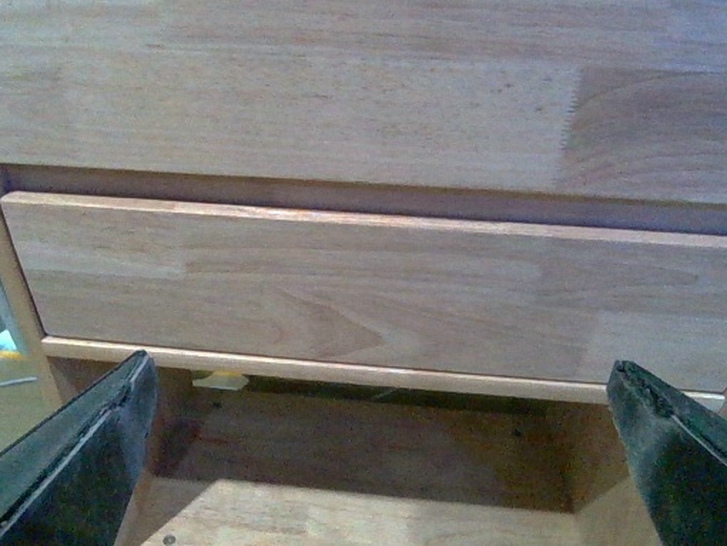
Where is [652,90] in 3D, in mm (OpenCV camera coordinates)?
(163, -103, 326)

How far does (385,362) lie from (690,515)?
1.215 feet

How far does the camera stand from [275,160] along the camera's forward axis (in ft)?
1.19

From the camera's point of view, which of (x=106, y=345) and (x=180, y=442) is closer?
(x=106, y=345)

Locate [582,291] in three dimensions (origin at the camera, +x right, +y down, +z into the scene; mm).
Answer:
(152, 13, 404)

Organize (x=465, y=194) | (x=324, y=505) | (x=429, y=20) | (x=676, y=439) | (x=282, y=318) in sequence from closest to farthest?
(x=676, y=439) → (x=429, y=20) → (x=465, y=194) → (x=282, y=318) → (x=324, y=505)

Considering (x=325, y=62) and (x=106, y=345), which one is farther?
(x=106, y=345)

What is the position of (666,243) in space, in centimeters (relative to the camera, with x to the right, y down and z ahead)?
(19.7, -2.0, 38.1)

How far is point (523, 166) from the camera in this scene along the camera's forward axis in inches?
14.04

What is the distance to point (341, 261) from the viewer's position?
40.2 centimetres

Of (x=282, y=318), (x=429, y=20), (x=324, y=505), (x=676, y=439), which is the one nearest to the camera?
(x=676, y=439)

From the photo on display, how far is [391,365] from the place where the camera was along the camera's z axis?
0.45 meters

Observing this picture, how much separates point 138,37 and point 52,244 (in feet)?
0.58

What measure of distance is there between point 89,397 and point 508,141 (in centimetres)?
31.0

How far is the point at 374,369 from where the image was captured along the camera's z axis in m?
0.46

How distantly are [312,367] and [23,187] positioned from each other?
0.26 m

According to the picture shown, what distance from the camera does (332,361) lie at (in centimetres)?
45.7

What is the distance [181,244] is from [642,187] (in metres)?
0.31

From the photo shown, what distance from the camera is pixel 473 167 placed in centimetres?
35.9

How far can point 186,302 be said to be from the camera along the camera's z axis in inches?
16.98

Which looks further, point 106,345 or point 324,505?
point 324,505

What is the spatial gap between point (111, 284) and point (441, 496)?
0.51 m

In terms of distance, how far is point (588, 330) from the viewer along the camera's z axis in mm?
423
